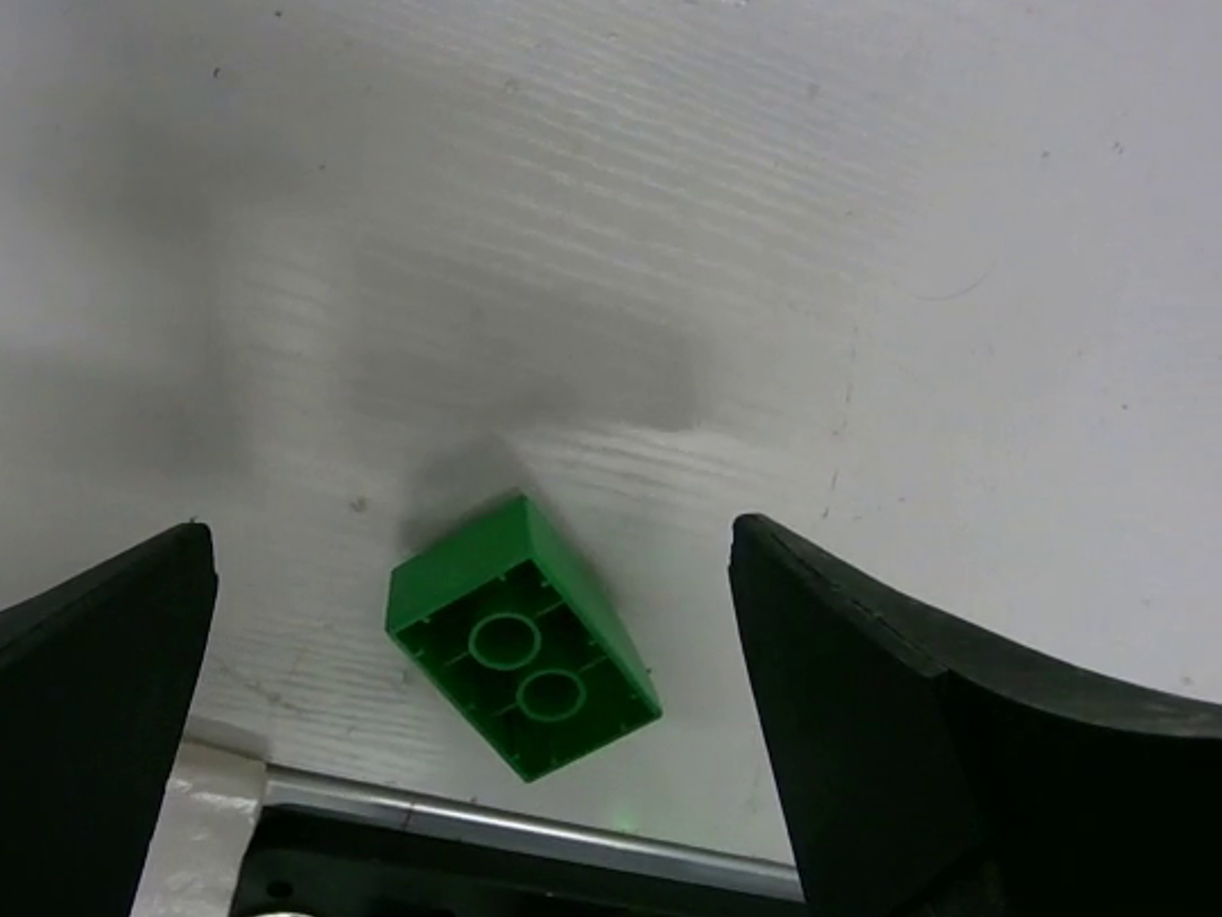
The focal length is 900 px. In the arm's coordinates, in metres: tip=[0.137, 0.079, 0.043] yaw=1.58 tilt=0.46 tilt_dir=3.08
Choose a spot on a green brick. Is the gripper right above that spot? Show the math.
Green brick: pixel (501, 612)
Where the gripper would land: (470, 471)
Offset right in the image ≈ 0.005 m
Offset up in the image ≈ -0.017 m
Image right, in the arm's axes = (cos(yaw), sin(yaw)) = (cos(1.58), sin(1.58)) = (-0.009, 1.000)
Image up, in the arm's axes = (-sin(yaw), cos(yaw)) = (-1.000, -0.009)
Move = offset right · image right + offset up · image up = 0.005 · (-0.009, 1.000) + (-0.017) · (-1.000, -0.009) = (0.017, 0.005) m
Target = tip + move = (0.137, 0.079) + (0.017, 0.005) = (0.154, 0.084) m
Length of the move = √(0.017² + 0.005²) = 0.018 m
Lined up (within 0.02 m)? 0.018 < 0.02, so yes
